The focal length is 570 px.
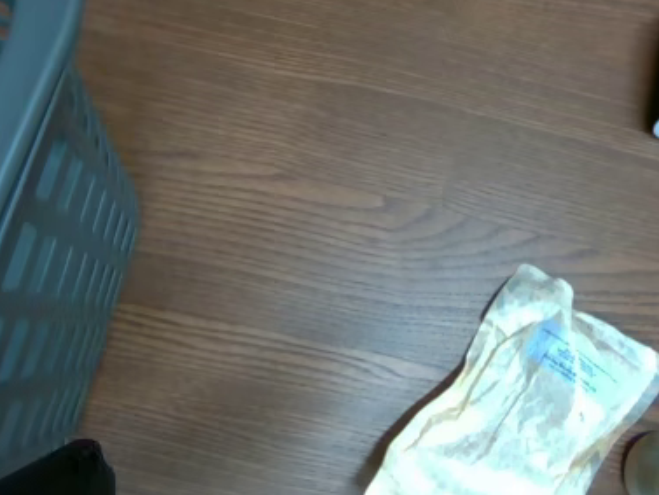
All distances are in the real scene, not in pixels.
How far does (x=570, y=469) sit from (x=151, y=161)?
0.39 meters

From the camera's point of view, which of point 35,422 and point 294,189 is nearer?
point 35,422

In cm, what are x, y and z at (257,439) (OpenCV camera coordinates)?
(-5.2, 14.2, 41.9)

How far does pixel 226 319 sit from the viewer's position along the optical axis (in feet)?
1.42

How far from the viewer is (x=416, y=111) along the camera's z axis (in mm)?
471

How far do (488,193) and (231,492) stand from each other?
0.30 m

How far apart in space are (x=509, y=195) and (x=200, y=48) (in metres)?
0.28

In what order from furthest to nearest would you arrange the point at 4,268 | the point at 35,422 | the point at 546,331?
the point at 546,331 → the point at 35,422 → the point at 4,268

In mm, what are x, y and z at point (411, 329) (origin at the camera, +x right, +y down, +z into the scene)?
(65, 64, 438)

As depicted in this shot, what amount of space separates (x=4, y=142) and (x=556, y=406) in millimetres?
373

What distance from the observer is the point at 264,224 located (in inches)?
17.64

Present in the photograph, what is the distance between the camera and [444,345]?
17.17 inches

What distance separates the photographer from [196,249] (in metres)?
0.44

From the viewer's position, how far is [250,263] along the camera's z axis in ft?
1.45

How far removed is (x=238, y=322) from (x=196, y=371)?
0.05 metres

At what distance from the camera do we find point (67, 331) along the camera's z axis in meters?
0.32

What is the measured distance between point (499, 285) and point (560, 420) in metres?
0.11

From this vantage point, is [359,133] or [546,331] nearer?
[546,331]

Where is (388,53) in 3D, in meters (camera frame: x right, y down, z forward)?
(0.051, -0.162, 0.479)

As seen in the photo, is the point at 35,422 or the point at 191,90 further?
the point at 191,90

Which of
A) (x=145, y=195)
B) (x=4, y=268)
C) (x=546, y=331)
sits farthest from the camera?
(x=145, y=195)

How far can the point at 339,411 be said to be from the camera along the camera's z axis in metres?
0.42

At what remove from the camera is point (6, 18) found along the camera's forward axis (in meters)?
0.28
